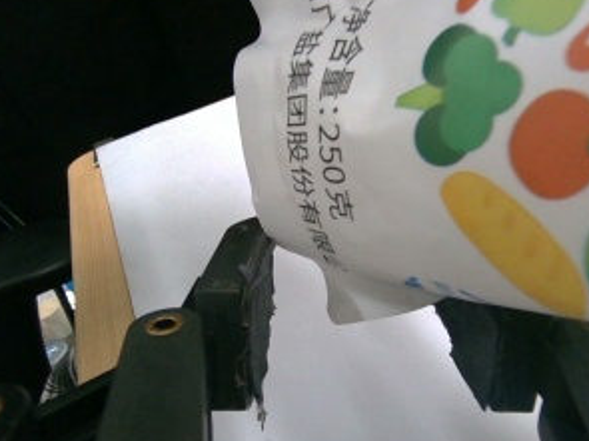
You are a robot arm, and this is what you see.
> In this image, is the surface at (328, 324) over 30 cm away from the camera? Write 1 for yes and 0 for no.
0
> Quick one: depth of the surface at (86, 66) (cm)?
The range from the camera to the surface at (86, 66) is 87.2 cm.
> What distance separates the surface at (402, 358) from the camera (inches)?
From the viewpoint of this photo, the surface at (402, 358) is 6.8 in away.
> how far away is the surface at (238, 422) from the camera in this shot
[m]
The estimated depth of the surface at (238, 422) from the camera is 0.168 m.
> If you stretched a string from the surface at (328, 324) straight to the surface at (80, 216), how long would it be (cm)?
Straight-line distance, the surface at (328, 324) to the surface at (80, 216): 23.9 cm.
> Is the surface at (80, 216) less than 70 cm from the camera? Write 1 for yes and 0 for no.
1
